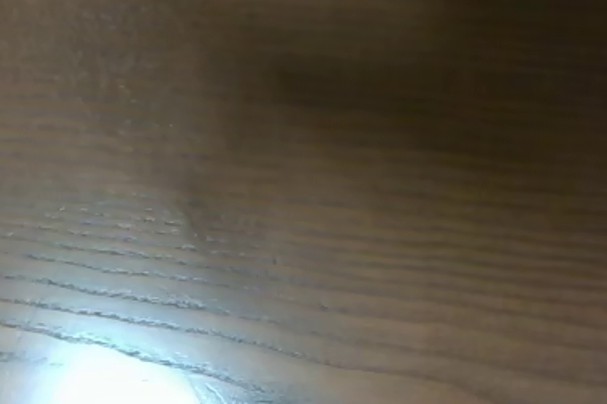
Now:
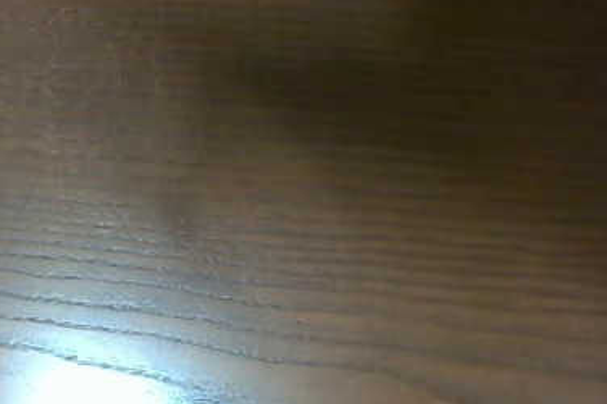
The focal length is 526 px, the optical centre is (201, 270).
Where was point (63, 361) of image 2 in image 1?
[126, 356]
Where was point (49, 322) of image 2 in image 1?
[114, 317]
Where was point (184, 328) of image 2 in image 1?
[249, 329]
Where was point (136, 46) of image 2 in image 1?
[214, 46]
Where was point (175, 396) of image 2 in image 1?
[235, 396]
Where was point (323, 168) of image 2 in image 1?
[397, 173]
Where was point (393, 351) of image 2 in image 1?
[460, 361]
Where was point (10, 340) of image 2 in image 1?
[75, 333]
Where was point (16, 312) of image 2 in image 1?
[82, 306]
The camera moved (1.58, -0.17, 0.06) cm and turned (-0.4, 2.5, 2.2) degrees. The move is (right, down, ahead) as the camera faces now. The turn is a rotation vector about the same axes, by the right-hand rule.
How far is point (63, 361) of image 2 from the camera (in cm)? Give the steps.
In image 1: (126, 356)
Lens distortion: small
Without the rotation = (126, 356) rotated by (0.4, -2.5, -2.2) degrees = (106, 356)
Parallax in x = 106 - 63 = 43 px
Pixels from centre = 106 - 201 = -95 px
Depth = (focal length * move right - pixels from centre * move ahead) / parallax = (526 * 1.58 - (-95) * 0.06) / 43 = (831.08 - (-5.7)) / 43 = 836.78 / 43 = 19.5 cm
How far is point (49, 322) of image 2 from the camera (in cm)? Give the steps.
In image 1: (114, 317)
Lens distortion: small
Without the rotation = (114, 317) rotated by (0.4, -2.5, -2.2) degrees = (92, 317)
Parallax in x = 92 - 49 = 43 px
Pixels from centre = 92 - 201 = -109 px
Depth = (focal length * move right - pixels from centre * move ahead) / parallax = (526 * 1.58 - (-109) * 0.06) / 43 = (831.08 - (-6.54)) / 43 = 837.62 / 43 = 19.5 cm
